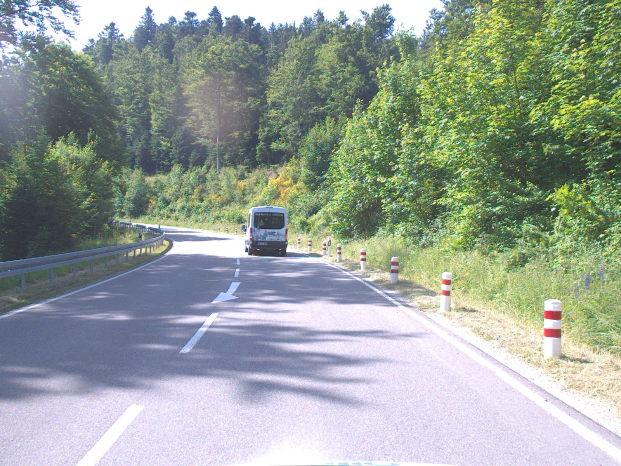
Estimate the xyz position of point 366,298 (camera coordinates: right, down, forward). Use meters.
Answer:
(1.26, 1.40, 14.04)

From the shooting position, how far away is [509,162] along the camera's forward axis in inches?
741

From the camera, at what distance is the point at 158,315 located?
1116 centimetres

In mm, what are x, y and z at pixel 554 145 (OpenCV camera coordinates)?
(6361, -2162, 16221)

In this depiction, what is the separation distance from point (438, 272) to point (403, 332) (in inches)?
386

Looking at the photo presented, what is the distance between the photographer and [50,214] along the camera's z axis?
3399 centimetres

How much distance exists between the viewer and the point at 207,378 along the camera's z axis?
21.5 feet

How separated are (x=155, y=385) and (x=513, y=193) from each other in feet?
47.7

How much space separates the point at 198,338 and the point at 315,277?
36.4 feet

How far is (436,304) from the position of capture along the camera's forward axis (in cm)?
1288

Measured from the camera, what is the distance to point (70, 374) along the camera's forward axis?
22.0ft

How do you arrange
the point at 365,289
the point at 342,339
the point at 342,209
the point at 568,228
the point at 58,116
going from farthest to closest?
the point at 58,116 > the point at 342,209 > the point at 365,289 > the point at 568,228 > the point at 342,339

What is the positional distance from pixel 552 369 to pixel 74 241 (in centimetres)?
3511

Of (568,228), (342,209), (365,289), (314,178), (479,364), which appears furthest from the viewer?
(314,178)

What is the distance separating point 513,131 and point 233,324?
12634 mm

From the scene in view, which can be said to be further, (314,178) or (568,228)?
(314,178)

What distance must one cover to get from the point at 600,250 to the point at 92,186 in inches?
1558

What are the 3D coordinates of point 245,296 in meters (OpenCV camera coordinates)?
(-1.46, 1.37, 14.07)

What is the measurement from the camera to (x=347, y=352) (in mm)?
7984

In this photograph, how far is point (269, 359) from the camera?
7471 millimetres

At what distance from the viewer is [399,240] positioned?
29.6 m

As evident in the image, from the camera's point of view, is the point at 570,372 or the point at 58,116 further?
the point at 58,116

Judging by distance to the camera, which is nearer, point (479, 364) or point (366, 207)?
point (479, 364)
